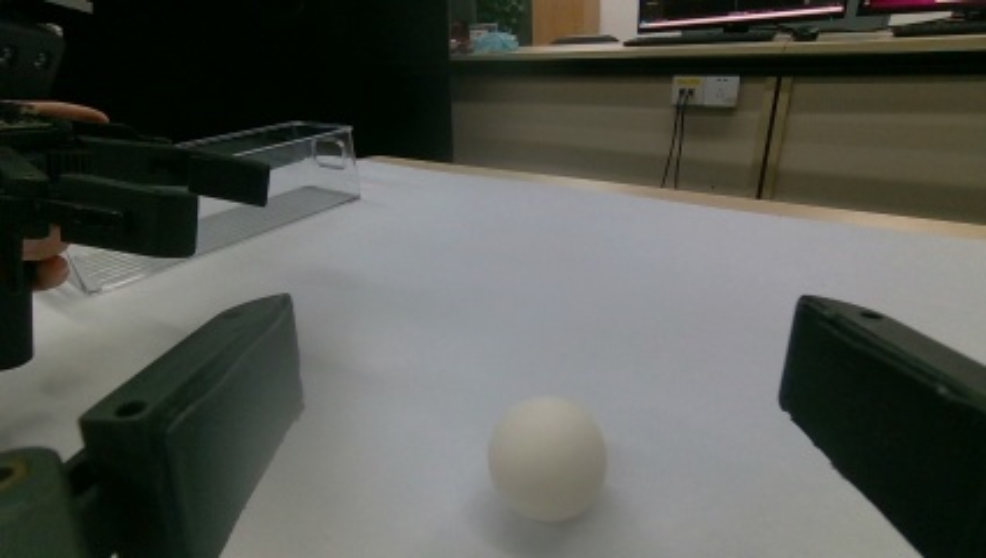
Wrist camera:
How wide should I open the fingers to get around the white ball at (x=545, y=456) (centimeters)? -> Roughly 3.7 centimeters.
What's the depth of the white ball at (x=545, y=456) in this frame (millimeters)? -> Roughly 154 millimeters.
